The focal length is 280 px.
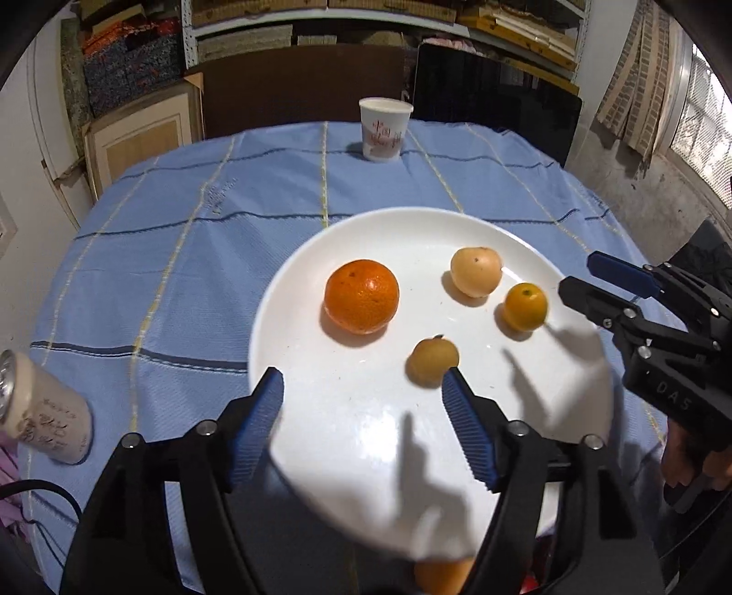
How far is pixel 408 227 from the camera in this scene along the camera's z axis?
23.2 centimetres

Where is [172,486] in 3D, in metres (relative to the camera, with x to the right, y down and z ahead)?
(-0.119, 0.116, 0.118)

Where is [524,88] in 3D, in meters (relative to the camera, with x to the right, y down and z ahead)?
(0.756, -0.996, 0.862)

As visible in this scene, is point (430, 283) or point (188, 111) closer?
point (430, 283)

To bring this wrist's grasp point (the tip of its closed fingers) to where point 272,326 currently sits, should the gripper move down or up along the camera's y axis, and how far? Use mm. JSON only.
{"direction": "up", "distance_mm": 20}

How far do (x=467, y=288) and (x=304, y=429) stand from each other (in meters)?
0.147

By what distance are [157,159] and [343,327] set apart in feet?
1.623

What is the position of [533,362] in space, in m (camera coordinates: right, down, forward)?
(0.132, 0.046, 0.184)

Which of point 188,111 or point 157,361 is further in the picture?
point 188,111

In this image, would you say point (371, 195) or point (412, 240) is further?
point (371, 195)

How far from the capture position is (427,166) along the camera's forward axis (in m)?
0.364

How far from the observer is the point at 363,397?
16.5 centimetres

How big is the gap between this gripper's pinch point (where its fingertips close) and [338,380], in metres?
0.044

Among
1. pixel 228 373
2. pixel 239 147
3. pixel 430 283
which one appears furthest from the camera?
pixel 239 147

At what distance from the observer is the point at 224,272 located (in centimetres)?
22.2

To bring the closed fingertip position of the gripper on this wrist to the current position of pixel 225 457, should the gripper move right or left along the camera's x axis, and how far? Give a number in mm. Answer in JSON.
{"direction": "left", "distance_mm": 39}

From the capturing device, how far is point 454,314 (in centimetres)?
20.5

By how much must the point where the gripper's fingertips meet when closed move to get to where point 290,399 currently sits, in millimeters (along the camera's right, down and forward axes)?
(-39, 19, 14)

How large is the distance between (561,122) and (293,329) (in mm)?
1712

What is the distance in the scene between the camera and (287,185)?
1.013 feet

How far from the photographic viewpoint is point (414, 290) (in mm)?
215

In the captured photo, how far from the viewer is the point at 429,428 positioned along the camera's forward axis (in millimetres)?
156

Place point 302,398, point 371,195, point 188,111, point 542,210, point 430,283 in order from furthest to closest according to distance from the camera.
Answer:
point 188,111, point 542,210, point 371,195, point 430,283, point 302,398

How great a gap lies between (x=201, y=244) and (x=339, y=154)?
23.6 centimetres

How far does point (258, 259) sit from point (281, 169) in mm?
172

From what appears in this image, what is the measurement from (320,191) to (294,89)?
924mm

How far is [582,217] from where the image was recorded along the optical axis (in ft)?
1.052
